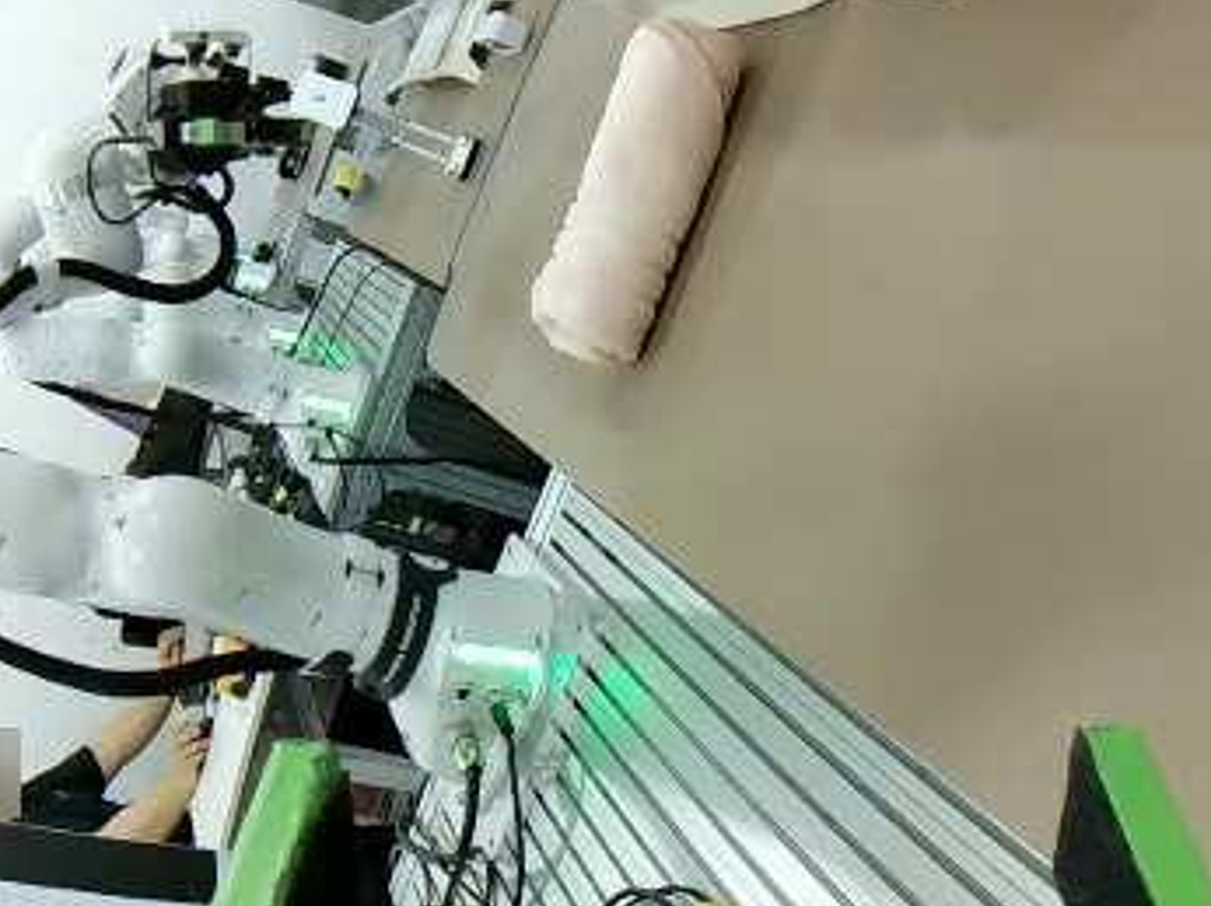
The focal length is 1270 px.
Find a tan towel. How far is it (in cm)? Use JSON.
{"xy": [659, 134], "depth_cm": 73.6}
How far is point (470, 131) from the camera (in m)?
2.02
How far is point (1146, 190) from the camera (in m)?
0.44
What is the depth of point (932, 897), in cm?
63.2
